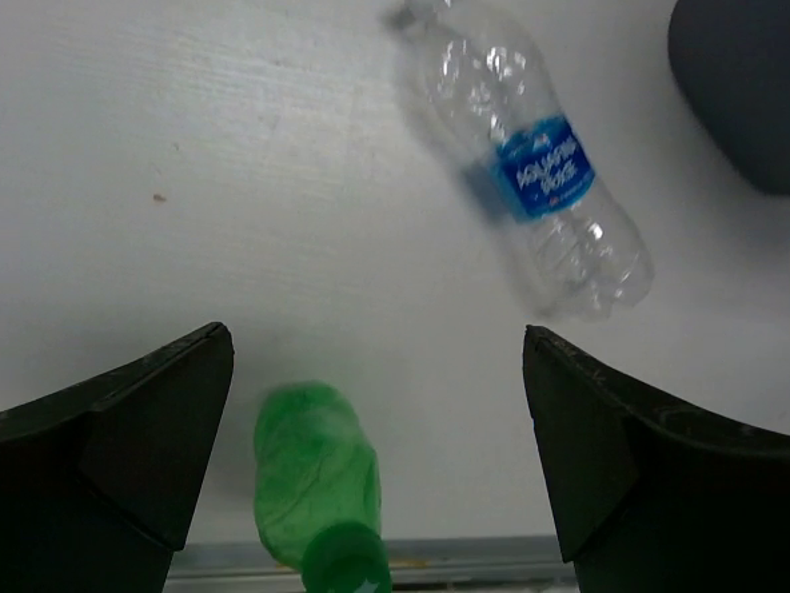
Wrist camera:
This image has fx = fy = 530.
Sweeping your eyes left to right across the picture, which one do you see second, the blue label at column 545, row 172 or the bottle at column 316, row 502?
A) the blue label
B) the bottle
A)
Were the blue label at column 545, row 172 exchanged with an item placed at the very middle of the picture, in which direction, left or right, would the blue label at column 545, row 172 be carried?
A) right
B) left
B)
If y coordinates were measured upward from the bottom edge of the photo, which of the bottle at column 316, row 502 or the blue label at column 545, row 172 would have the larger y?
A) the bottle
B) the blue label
B)
